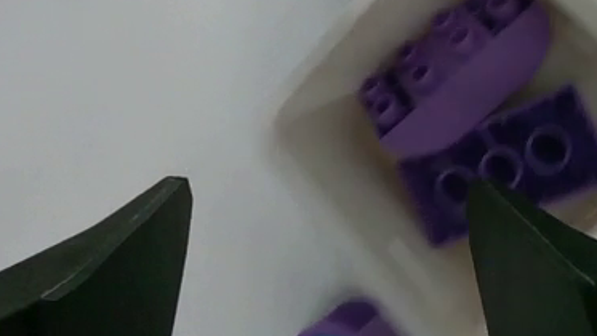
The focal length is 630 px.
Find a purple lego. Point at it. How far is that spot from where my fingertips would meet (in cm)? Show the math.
Where the fingertips would meet: at (328, 190), depth ≈ 14.9 cm
Purple lego: at (482, 47), depth ≈ 18.6 cm
Forward = object depth − fingertip depth = 18.6 − 14.9 = 3.7 cm
Right of the fingertips ≈ 4.5 cm
Down from the fingertips ≈ -3.7 cm
Distance = √(forward² + right² + down²) = √(3.7² + 4.5² + (-3.7)²) = 6.9 cm
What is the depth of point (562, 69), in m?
0.209
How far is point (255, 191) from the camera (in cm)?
26.9
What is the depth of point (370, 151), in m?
0.223
